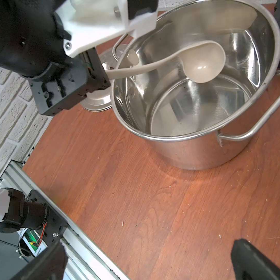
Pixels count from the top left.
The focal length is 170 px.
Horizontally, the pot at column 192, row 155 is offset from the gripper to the right.
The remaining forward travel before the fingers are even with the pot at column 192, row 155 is 20 cm.
